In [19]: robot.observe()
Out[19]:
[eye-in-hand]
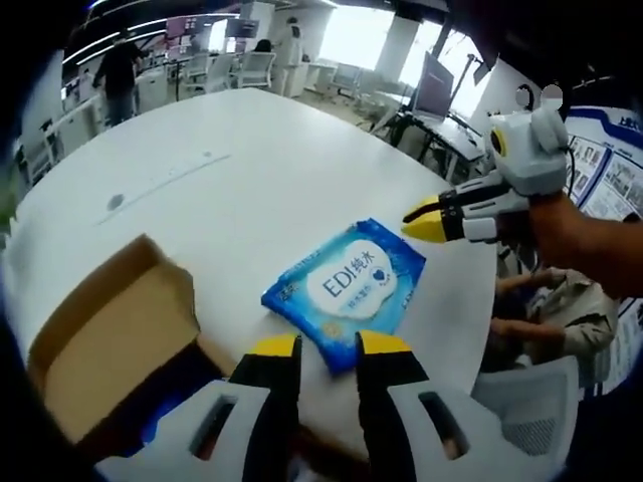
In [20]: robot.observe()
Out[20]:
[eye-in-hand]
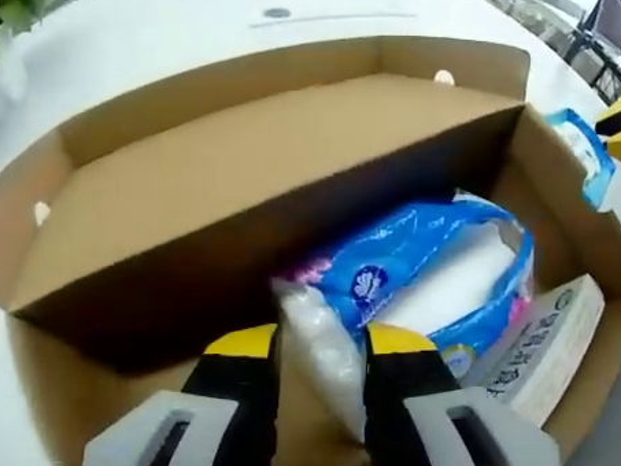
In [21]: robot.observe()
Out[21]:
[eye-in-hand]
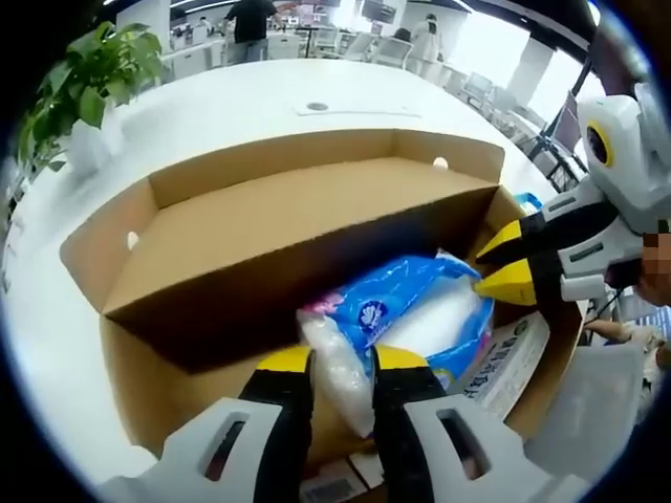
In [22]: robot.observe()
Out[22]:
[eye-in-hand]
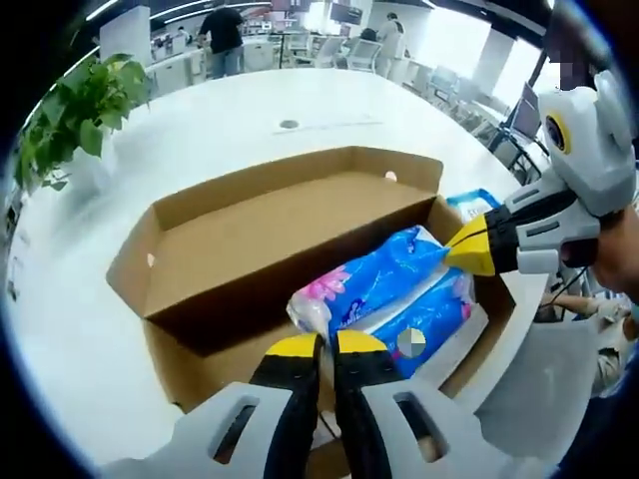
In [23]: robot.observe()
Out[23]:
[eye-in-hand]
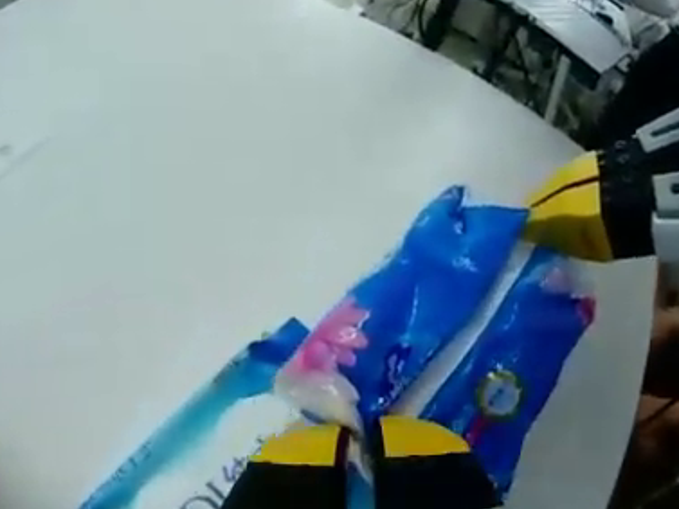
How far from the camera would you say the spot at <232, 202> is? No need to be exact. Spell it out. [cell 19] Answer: Two hundred eighty-nine millimetres.
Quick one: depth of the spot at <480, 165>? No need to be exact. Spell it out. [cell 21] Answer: One hundred seventy-four millimetres.
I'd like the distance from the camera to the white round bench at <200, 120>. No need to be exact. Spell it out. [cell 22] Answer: Three hundred ninety-two millimetres.
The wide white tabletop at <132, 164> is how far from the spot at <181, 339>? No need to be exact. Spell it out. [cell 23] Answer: One hundred fifty-five millimetres.
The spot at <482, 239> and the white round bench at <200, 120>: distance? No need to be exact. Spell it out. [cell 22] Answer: Five hundred eighty-four millimetres.
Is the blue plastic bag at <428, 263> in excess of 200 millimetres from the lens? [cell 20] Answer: No.
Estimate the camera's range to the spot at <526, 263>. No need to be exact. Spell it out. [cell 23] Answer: One hundred thirty-eight millimetres.
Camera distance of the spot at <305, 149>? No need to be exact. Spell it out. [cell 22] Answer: Three hundred fifty-four millimetres.
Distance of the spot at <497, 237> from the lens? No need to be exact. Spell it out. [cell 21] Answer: One hundred forty-four millimetres.
